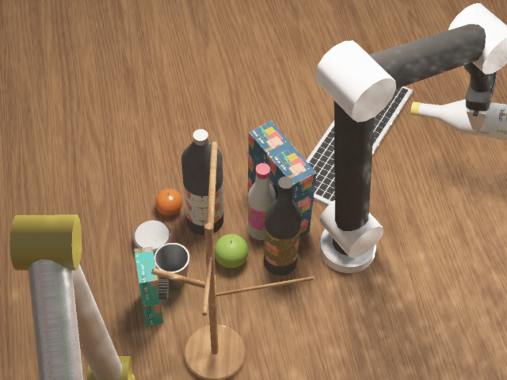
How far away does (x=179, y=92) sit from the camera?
2328mm

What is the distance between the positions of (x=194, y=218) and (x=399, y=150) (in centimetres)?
56.1

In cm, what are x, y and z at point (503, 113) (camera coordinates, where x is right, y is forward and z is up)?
(53.4, 191.4, 16.3)

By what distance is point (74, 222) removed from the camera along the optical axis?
1155mm

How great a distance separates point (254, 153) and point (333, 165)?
27.3cm

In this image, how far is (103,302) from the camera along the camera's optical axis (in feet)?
6.44

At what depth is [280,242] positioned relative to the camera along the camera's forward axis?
1897 mm

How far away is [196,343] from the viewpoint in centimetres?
189.3

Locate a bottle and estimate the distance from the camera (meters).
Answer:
[282,231], 1.862 meters

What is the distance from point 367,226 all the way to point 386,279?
0.17 metres

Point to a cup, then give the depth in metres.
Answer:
(173, 262), 1.989 metres

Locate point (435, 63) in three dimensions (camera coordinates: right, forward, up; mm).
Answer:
(330, 1626, 229)

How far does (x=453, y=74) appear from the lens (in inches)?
93.62

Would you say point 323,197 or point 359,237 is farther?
point 323,197

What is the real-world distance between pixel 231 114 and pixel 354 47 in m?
0.79

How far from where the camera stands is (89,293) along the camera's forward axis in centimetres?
134.1

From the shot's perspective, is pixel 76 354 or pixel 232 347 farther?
pixel 232 347

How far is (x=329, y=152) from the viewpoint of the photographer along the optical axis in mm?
2196

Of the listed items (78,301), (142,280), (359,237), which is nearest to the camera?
(78,301)
